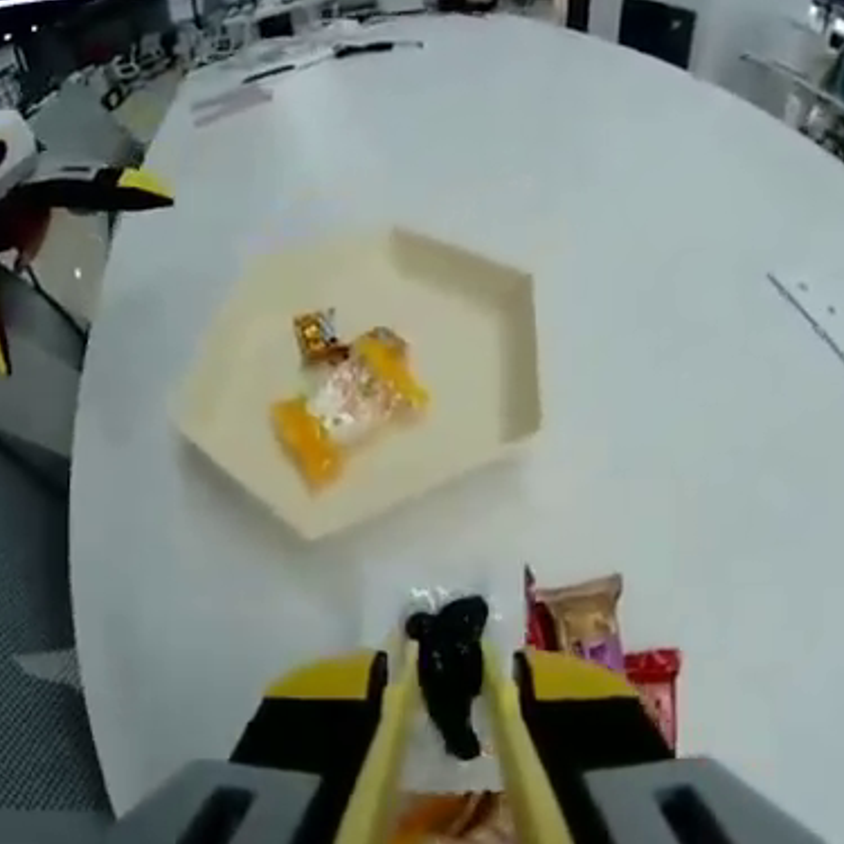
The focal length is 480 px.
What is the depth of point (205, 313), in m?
0.320
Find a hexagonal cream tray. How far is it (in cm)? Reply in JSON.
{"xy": [460, 309], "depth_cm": 29.9}
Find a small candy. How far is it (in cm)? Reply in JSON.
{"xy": [581, 608], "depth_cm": 19.2}
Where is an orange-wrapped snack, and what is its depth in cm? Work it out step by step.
Location: (365, 390)
Edges: (292, 452), (407, 362)
Apparent span = √((407 - 292)² + (452 - 362)²) = 146 px
True span ≈ 8.0 cm
Depth = focal length × true span / apparent span = 480 × 8.0 / 146 = 26.3 cm
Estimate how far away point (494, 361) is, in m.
0.274
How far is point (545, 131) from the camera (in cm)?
47.8
